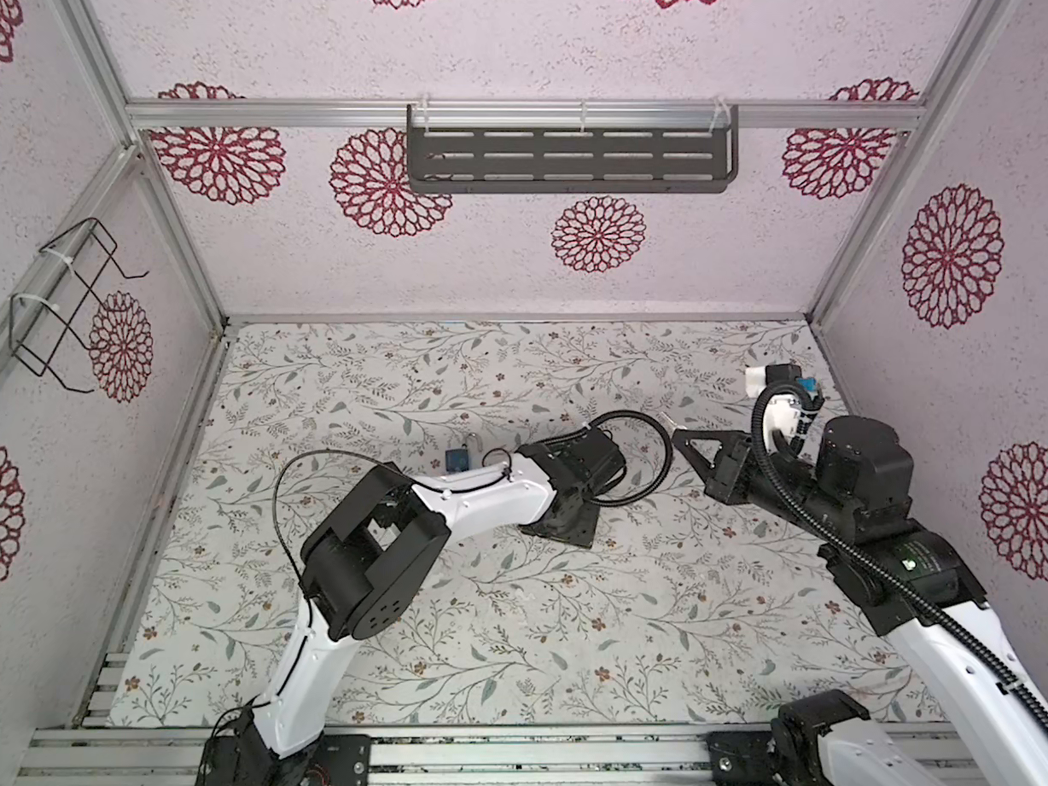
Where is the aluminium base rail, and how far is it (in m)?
(468, 773), 0.766 m
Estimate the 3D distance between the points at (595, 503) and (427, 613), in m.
0.276
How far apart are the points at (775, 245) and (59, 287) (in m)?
1.127
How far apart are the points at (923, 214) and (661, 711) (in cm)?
84.2
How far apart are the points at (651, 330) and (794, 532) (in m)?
0.448
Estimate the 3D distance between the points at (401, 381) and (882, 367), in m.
0.840
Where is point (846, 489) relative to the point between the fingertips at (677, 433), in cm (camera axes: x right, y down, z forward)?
9.3, 3.2, -17.1
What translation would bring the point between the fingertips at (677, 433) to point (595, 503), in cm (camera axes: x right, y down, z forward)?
-6.6, 10.9, 15.6
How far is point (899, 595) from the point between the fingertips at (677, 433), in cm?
26.9
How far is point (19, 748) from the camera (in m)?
0.764
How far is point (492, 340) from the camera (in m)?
1.209
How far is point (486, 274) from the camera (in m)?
1.217
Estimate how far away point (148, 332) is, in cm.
104.7
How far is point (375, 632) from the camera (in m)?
0.549
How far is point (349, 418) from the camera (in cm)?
108.9
